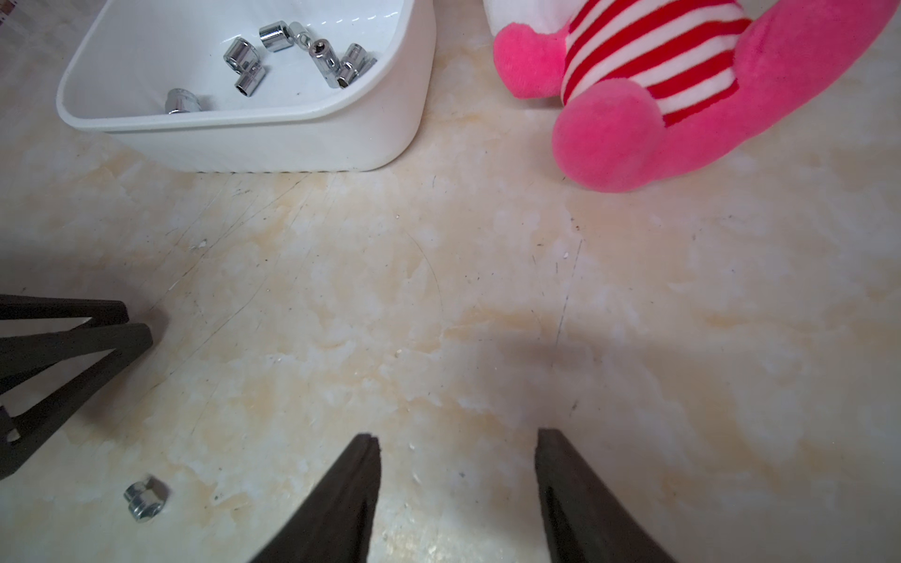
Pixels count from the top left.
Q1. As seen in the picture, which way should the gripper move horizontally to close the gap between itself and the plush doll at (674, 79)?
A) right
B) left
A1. A

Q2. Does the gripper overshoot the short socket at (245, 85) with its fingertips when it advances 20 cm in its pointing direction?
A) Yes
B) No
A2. B

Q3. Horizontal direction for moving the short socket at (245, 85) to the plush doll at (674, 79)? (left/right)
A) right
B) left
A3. A

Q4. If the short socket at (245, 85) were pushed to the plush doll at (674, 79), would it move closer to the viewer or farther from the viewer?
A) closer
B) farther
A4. A

